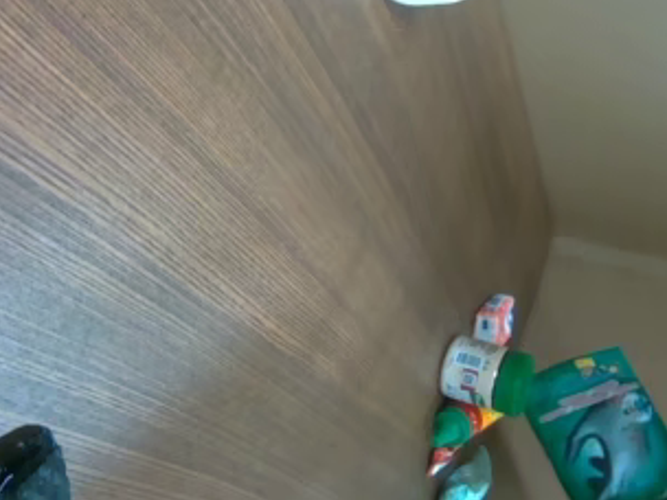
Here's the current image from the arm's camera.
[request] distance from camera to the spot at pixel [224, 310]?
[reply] 39.7 cm, roughly.
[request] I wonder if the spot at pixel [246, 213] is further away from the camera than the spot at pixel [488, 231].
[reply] no
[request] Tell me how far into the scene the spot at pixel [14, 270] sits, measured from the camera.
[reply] 28.1 cm or so.
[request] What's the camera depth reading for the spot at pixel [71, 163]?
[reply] It's roughly 28.9 cm from the lens.
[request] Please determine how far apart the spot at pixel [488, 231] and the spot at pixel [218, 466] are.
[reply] Around 44.3 cm.
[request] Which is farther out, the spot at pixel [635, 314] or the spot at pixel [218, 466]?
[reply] The spot at pixel [635, 314] is the farther one.
